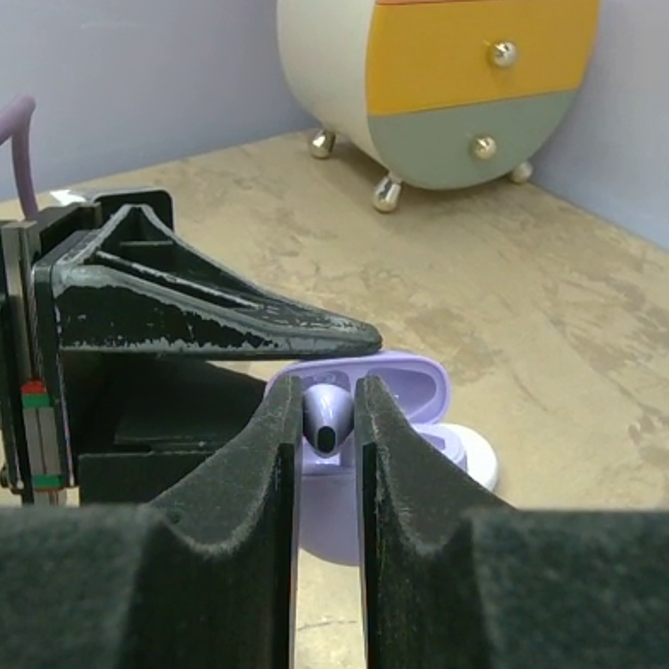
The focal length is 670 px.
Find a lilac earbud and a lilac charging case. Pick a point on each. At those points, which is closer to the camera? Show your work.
Lilac earbud: pixel (329, 404), depth ≈ 15.1 cm
Lilac charging case: pixel (416, 378), depth ≈ 17.6 cm
Comparison: 15.1 < 17.6
Closer to the camera: lilac earbud
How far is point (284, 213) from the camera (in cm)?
59.1
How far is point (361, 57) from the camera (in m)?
0.496
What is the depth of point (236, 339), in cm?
16.8
